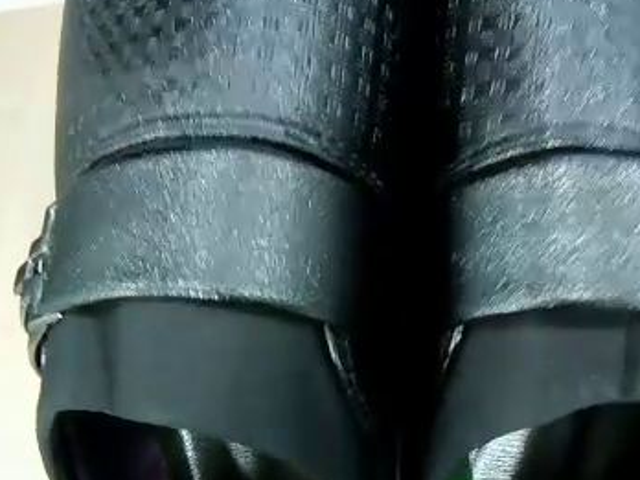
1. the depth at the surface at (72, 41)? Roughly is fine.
Its depth is about 12 centimeters.
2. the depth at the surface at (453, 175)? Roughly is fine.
Its depth is about 11 centimeters.
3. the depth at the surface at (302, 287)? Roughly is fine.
Its depth is about 10 centimeters.
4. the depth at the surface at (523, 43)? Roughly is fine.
Its depth is about 10 centimeters.
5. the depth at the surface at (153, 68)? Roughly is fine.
Its depth is about 11 centimeters.
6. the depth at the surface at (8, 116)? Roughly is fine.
Its depth is about 29 centimeters.
